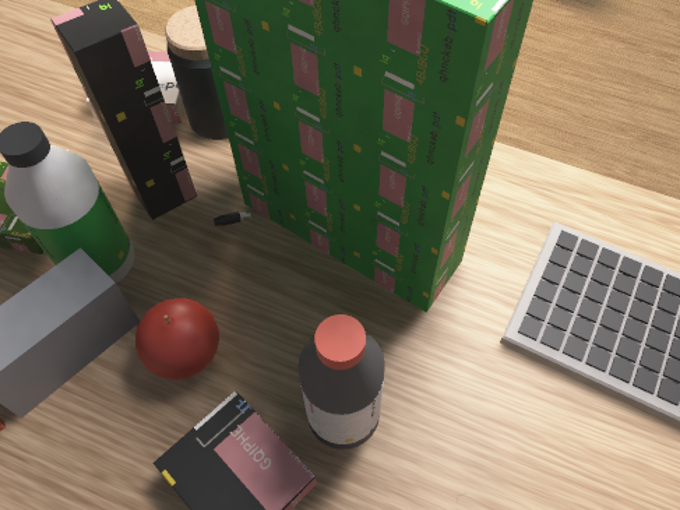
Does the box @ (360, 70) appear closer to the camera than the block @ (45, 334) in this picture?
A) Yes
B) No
A) Yes
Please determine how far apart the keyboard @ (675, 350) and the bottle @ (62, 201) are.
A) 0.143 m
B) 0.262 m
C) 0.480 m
C) 0.480 m
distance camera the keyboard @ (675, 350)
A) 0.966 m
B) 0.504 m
B) 0.504 m
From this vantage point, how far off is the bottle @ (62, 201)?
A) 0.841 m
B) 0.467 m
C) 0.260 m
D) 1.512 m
B) 0.467 m
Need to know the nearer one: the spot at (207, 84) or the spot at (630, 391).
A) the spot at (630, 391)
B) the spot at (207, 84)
A) the spot at (630, 391)
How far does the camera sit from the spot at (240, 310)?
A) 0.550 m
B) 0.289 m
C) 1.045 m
A) 0.550 m
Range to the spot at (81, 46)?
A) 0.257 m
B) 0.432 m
B) 0.432 m
